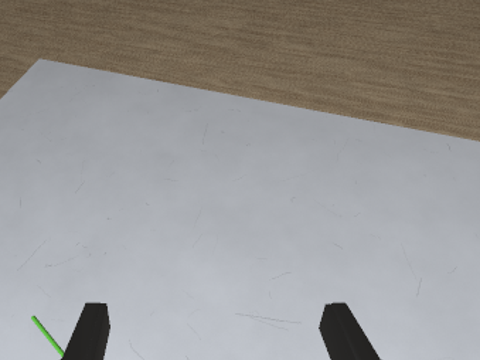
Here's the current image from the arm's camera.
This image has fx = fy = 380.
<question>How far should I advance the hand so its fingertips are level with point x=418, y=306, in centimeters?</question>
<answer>Roughly 12 centimeters ahead of the tips.</answer>
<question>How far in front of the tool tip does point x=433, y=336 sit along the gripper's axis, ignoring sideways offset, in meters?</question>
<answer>0.10 meters from the fingertips.</answer>
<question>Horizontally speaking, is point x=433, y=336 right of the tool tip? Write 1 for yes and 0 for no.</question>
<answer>1</answer>
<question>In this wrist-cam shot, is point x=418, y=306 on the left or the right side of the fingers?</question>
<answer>Right, as far as I can tell.</answer>
